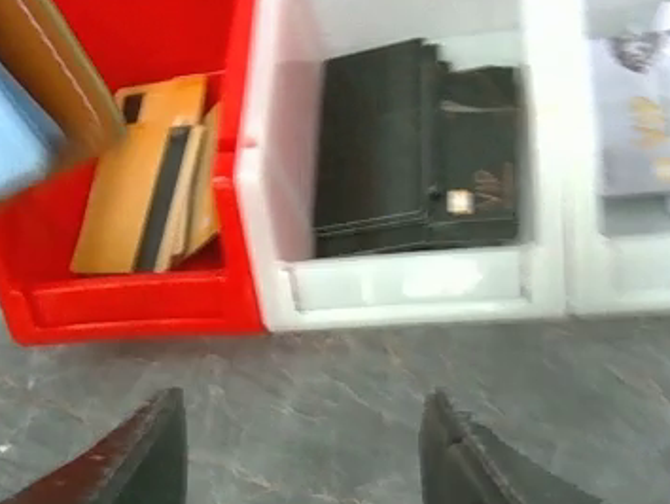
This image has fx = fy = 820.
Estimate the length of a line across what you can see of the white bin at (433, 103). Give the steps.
Actual size ≈ 12.3 cm
Edge pixels: (244, 113), (571, 96)
Size in pixels = √((571 − 244)² + (113 − 96)²) = 327 px
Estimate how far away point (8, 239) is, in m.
0.356
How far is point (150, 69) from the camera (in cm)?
44.1
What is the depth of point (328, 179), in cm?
38.4
